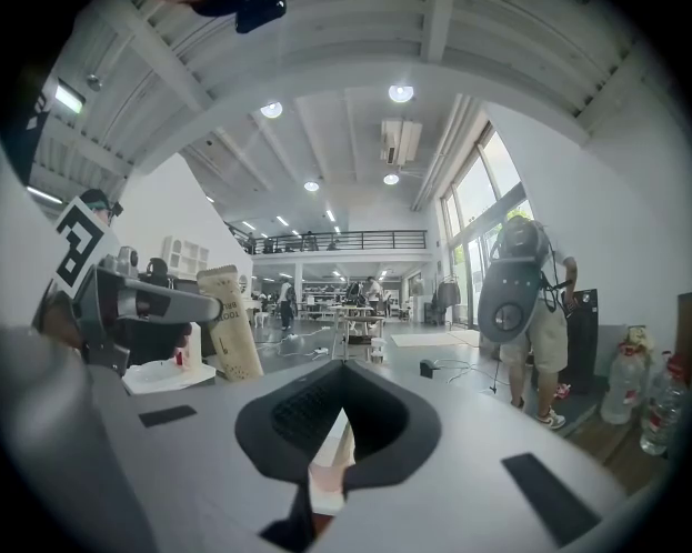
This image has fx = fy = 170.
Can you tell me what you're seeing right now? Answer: I see a large, bright hall with a high white ceiling, tall windows and several people, with gripper parts in the foreground and one of them holding a beige pack on the left.
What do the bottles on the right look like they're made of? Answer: They look like they're made of clear plastic.
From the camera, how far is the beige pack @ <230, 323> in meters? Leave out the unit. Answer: 0.17
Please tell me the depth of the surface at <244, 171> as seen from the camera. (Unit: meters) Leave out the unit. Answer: 5.04
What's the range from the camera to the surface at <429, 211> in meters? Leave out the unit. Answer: 5.12
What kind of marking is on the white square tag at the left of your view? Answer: A black, blocky marker pattern
